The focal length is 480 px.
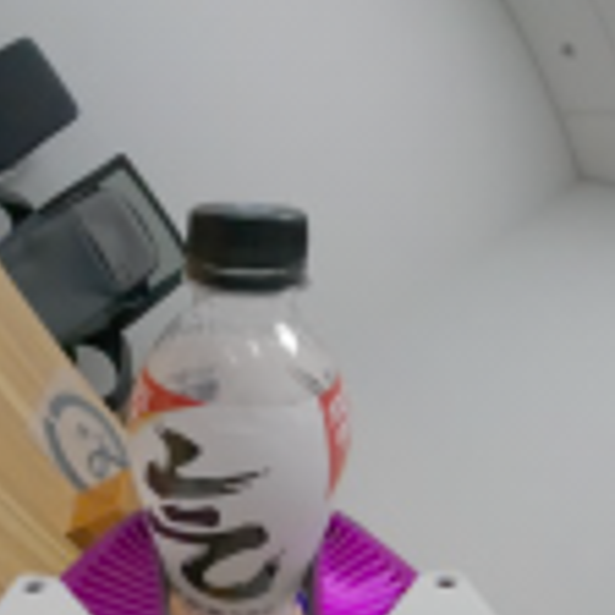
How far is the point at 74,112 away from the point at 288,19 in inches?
32.59

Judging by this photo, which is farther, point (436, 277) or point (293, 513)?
point (436, 277)

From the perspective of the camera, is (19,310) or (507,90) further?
(507,90)

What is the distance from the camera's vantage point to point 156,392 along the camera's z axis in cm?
9.6

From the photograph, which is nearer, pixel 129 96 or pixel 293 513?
pixel 293 513

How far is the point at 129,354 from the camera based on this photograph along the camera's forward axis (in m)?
1.256

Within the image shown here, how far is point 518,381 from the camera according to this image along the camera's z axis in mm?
1229

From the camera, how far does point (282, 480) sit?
96mm

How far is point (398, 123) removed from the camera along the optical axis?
5.665 feet

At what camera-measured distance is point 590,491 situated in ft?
2.700

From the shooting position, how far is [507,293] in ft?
5.264

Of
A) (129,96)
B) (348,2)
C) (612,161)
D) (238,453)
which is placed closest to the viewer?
(238,453)

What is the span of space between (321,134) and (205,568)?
1.708 metres

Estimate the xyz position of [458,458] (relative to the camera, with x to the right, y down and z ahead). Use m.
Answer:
(0.389, 0.371, 1.127)

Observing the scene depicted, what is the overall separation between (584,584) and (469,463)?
0.473 metres

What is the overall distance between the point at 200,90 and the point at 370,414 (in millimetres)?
1217

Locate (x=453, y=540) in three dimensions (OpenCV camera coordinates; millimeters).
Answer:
(334, 498, 926)

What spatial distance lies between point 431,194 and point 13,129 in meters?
1.517

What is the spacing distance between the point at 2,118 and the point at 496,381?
1652 millimetres

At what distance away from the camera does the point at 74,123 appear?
55.94 inches

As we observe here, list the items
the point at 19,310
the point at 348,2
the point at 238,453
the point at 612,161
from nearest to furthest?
1. the point at 238,453
2. the point at 19,310
3. the point at 348,2
4. the point at 612,161

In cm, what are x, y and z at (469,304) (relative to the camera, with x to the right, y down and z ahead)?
(59.5, -1.3, 169.0)

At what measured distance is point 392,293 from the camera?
190.0 cm
